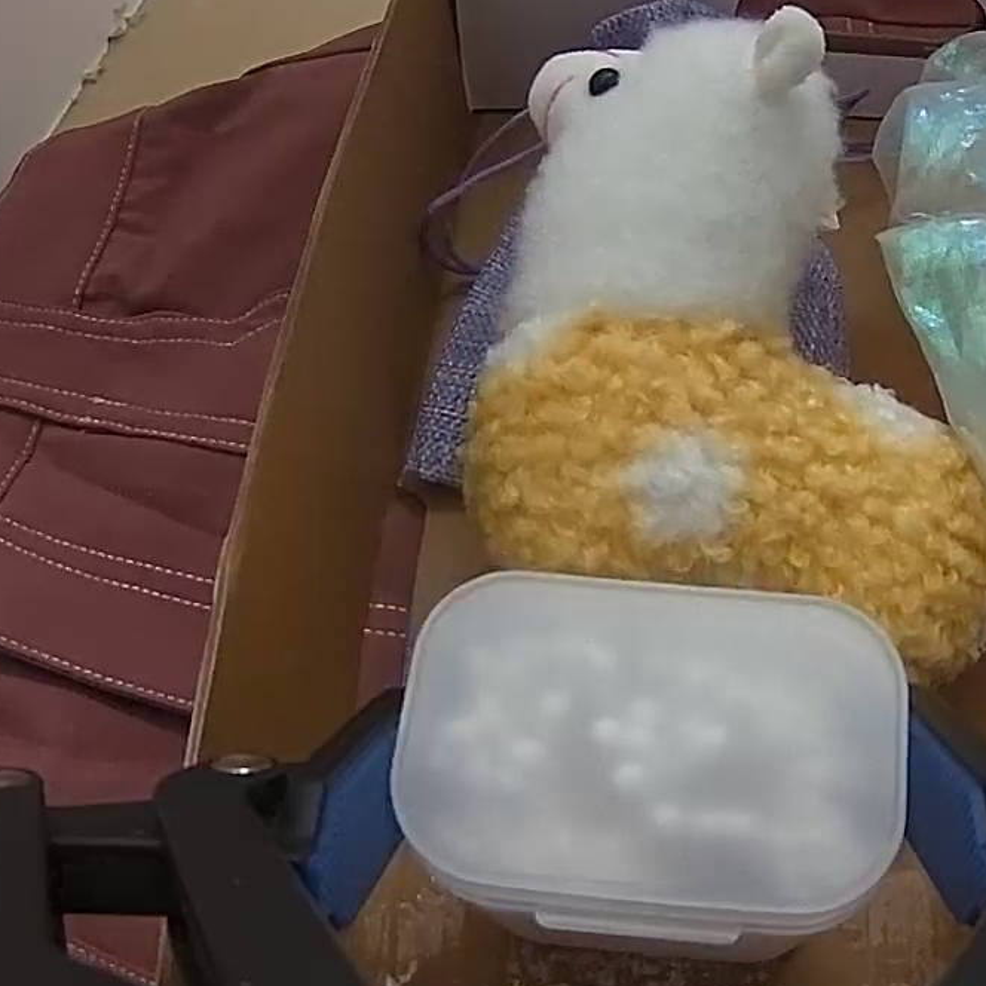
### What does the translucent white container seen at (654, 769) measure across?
6.1 centimeters.

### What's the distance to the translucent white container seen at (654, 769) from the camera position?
12.5 centimeters.

